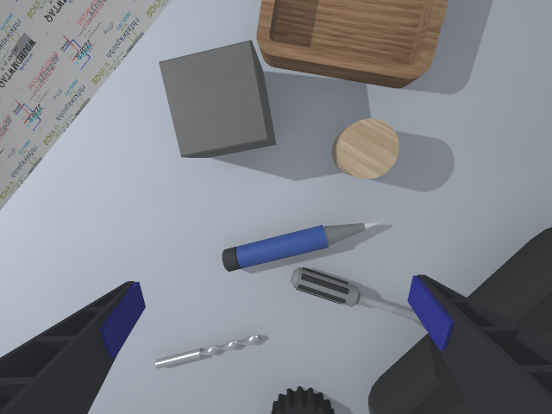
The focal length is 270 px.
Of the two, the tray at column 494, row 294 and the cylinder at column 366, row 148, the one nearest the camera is the cylinder.
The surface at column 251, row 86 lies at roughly 0.13 m from the camera.
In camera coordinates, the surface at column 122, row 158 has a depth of 0.19 m.
